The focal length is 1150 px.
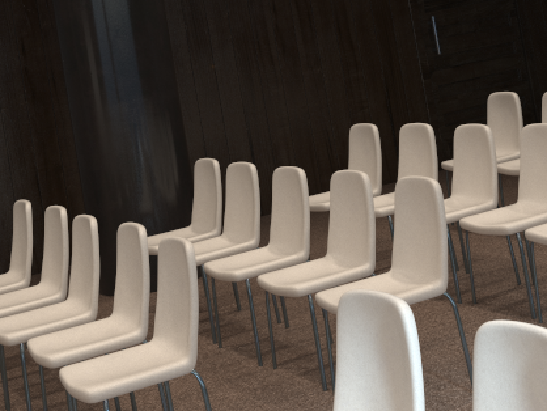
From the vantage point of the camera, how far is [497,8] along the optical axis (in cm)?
1153

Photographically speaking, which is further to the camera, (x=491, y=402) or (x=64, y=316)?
(x=64, y=316)

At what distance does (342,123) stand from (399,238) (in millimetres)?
5407

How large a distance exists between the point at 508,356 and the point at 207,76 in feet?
24.5

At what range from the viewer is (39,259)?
9.57m

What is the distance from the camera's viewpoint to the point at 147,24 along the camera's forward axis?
7.99 meters

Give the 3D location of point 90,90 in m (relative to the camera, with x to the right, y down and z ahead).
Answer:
(-1.27, -0.78, 7.99)

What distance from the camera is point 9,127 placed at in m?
9.37

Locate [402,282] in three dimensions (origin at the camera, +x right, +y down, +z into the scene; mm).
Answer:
(575, 329, 5318)

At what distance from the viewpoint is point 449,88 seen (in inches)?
446

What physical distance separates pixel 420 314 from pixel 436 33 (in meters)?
5.17

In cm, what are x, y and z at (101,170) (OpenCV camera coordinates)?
(-119, -24, 808)

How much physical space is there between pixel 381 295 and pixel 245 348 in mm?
3161

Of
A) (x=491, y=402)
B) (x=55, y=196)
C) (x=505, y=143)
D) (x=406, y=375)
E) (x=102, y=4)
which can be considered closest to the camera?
(x=491, y=402)

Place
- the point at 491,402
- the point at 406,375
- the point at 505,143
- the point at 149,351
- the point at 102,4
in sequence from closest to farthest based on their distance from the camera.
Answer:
the point at 491,402, the point at 406,375, the point at 149,351, the point at 102,4, the point at 505,143

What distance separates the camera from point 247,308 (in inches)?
287

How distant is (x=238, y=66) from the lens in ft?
33.6

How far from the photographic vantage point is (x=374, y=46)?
10.9 meters

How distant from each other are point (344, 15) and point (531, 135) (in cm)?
456

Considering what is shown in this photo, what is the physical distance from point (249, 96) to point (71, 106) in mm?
2476

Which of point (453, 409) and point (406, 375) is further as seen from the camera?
point (453, 409)

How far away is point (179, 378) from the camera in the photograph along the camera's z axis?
6099 millimetres

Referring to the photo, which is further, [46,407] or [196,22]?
[196,22]
